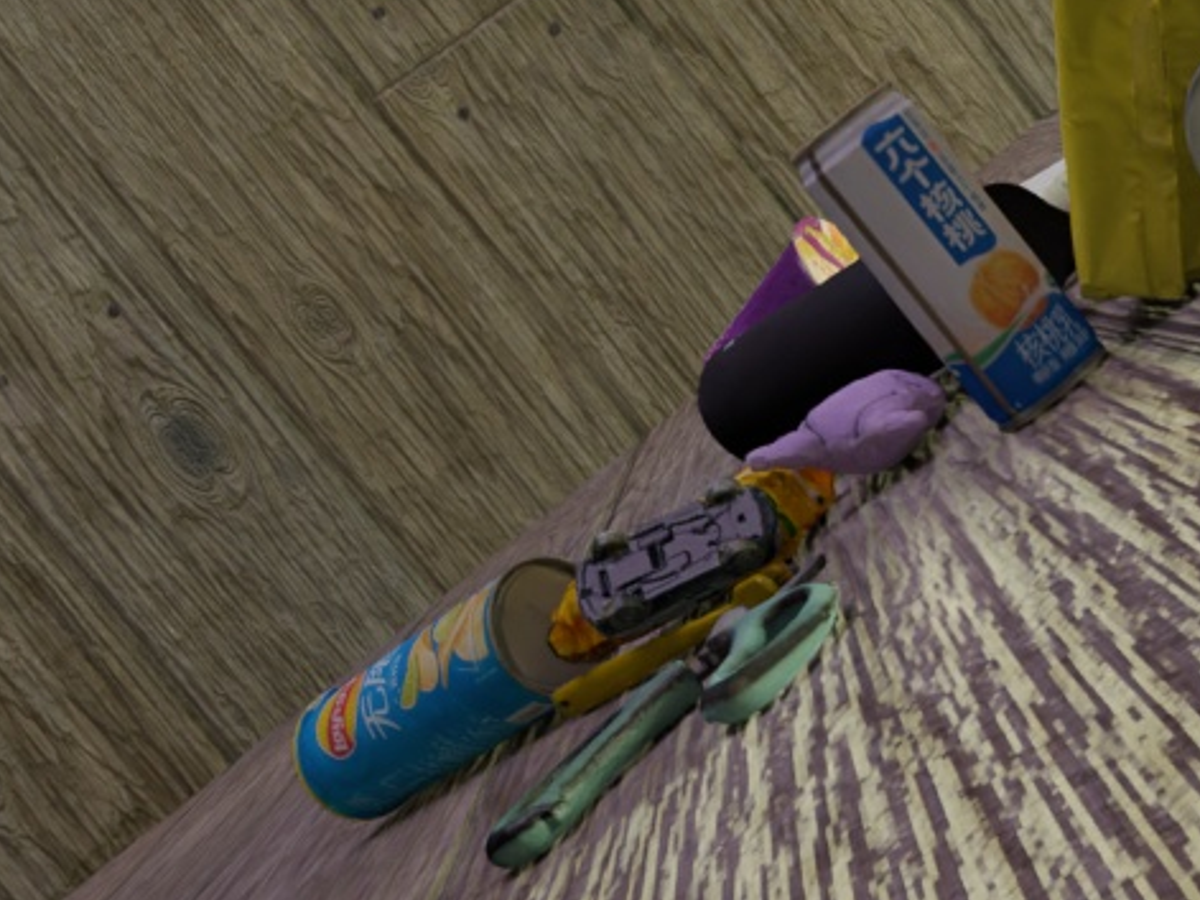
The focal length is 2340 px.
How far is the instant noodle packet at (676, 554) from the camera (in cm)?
104.9
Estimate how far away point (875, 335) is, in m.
1.091
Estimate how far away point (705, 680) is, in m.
0.810
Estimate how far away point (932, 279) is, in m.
0.867
